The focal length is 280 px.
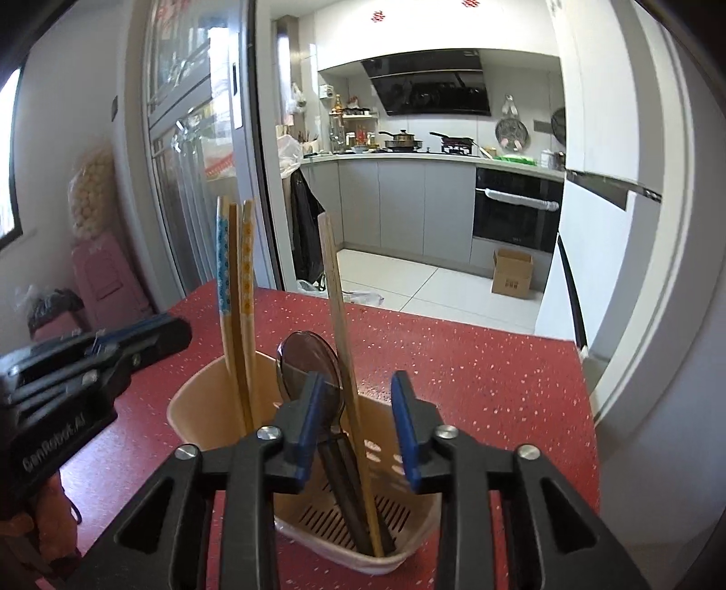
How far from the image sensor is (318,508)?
0.190m

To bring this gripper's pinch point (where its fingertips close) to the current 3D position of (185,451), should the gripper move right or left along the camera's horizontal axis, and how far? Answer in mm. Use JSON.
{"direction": "left", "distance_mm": 52}

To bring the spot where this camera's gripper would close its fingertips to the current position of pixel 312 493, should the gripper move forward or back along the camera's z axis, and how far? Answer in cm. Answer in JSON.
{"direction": "forward", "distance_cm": 7.1}

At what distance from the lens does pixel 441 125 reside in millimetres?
1770

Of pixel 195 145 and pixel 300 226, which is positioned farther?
pixel 300 226

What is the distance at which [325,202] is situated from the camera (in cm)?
200.5

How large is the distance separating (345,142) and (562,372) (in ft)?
7.650

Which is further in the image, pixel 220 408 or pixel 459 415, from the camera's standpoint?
pixel 459 415

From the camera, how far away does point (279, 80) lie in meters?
1.717

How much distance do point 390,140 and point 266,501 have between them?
2.219m

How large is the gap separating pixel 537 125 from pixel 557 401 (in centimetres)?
211.3

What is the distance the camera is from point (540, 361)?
318 millimetres

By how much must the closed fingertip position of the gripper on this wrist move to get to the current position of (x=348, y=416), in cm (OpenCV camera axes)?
(-0.4, 2.0, 1.0)

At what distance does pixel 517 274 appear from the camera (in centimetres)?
141.5

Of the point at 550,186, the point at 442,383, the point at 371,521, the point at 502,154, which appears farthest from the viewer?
the point at 502,154

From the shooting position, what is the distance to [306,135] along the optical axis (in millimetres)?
2056

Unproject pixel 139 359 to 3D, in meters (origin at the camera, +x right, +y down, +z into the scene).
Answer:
(-0.098, 0.022, 0.097)

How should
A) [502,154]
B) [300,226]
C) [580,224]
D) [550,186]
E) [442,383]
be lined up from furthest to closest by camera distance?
[502,154], [550,186], [300,226], [580,224], [442,383]

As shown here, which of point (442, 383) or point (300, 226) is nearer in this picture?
point (442, 383)

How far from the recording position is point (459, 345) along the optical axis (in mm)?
369

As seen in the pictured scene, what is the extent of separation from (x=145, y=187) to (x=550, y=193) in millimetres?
2003

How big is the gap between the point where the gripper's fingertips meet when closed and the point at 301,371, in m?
0.030

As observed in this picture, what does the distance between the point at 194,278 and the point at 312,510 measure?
1.028 meters

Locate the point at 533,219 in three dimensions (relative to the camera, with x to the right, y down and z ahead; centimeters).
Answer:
(106.6, -53.8, 135.3)

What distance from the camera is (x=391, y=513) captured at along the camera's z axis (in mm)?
183

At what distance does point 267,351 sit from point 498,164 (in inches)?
63.68

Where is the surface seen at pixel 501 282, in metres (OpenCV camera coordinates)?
(0.872, -0.162, 1.494)
